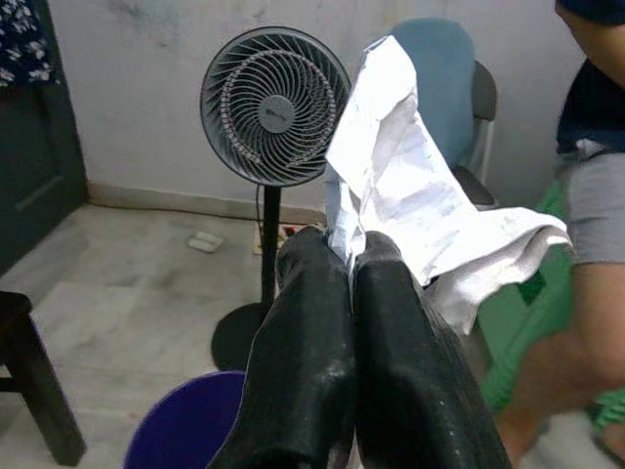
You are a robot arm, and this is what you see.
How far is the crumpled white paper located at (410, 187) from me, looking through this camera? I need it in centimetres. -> The depth is 12 centimetres.
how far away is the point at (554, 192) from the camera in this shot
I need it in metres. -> The point at (554, 192) sits about 0.90 metres away.
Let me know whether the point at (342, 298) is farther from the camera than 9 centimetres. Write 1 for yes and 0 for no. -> 0
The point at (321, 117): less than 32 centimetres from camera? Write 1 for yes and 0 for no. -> 0
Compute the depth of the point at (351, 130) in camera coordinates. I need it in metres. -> It's about 0.09 metres away.
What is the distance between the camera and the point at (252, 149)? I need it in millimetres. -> Estimated at 687 millimetres.
